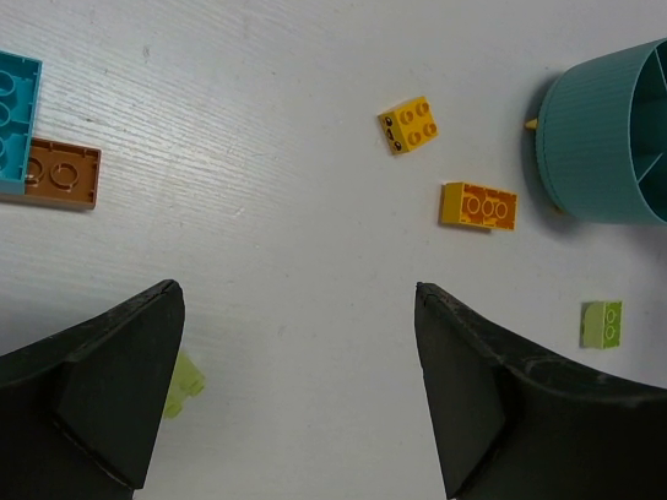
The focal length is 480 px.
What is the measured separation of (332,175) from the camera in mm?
335

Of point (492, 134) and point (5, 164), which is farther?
point (492, 134)

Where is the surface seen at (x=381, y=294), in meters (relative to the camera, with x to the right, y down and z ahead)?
(0.036, 0.033, 0.364)

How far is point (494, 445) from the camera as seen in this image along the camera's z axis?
0.276ft

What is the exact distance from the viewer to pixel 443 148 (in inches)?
15.18

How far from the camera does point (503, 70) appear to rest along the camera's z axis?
16.40 inches

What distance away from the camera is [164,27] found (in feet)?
0.888

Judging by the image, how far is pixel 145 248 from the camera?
10.77 inches

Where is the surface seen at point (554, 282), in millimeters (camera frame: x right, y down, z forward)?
(213, 31, 470)

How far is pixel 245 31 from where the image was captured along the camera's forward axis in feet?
0.970

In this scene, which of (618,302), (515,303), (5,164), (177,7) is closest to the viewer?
(5,164)

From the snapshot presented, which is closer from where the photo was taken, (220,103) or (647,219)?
(220,103)

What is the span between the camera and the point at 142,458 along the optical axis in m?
0.116

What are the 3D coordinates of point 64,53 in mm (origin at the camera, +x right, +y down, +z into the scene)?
(-143, -104, 245)

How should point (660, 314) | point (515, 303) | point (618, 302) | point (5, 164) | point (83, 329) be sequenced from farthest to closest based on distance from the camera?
point (660, 314) > point (618, 302) > point (515, 303) > point (5, 164) > point (83, 329)

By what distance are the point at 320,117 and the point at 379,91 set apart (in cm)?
5.5

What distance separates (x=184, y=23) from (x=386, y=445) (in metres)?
0.328

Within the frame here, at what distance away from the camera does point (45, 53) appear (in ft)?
0.790

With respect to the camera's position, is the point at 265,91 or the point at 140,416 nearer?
the point at 140,416

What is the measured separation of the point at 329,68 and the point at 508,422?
295 millimetres

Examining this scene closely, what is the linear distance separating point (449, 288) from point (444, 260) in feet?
0.080

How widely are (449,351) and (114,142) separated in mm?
226

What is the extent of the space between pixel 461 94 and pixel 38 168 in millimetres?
310
